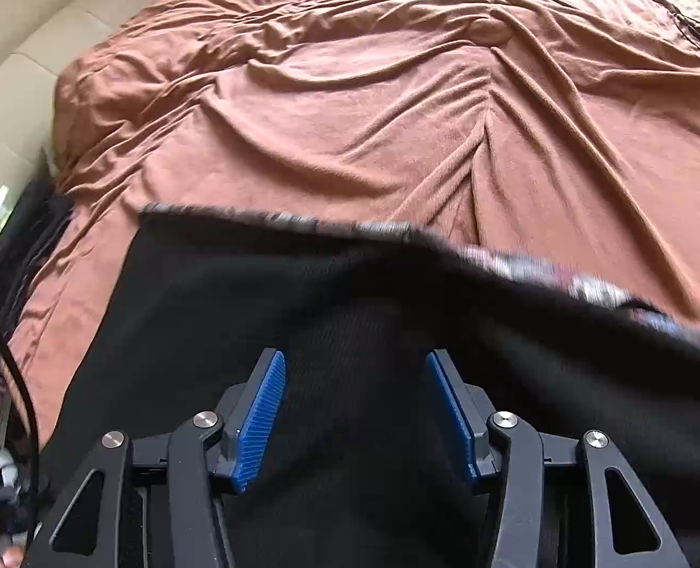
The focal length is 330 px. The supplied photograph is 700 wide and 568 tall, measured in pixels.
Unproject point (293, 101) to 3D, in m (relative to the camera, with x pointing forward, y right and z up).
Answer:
(0.301, -0.058, 0.185)

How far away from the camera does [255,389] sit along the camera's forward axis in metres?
0.093

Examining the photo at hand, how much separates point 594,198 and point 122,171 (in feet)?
1.617

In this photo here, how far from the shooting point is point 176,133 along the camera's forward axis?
346 millimetres

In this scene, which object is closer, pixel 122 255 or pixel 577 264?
pixel 577 264

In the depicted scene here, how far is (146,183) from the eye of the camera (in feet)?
1.009

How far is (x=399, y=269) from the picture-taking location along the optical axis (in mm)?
171

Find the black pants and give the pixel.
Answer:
(347, 297)

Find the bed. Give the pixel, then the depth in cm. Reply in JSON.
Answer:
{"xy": [412, 98], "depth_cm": 26.1}

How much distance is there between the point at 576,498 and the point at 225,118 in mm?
397

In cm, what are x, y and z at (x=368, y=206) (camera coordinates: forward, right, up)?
(21.3, 1.2, 5.0)

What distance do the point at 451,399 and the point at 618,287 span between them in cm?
13.5

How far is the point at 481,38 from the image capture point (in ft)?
0.940

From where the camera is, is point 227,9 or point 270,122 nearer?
point 270,122

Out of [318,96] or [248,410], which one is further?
[318,96]

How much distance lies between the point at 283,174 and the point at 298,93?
130 millimetres

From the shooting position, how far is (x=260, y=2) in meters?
0.454

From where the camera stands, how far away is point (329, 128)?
10.46 inches

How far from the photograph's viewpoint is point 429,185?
203 mm
